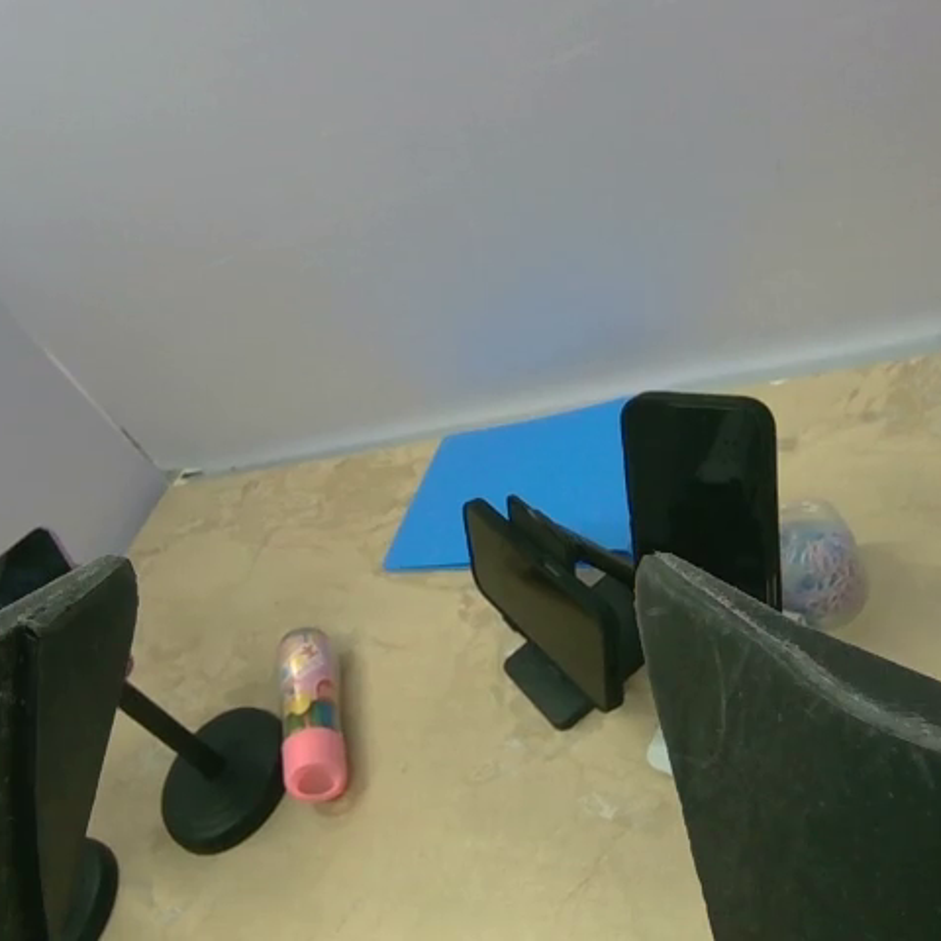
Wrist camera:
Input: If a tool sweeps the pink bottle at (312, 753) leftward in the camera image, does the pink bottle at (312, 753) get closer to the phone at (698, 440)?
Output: No
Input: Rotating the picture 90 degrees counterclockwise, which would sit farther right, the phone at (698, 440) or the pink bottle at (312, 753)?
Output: The pink bottle
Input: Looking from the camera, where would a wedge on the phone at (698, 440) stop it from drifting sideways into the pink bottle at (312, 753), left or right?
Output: Left
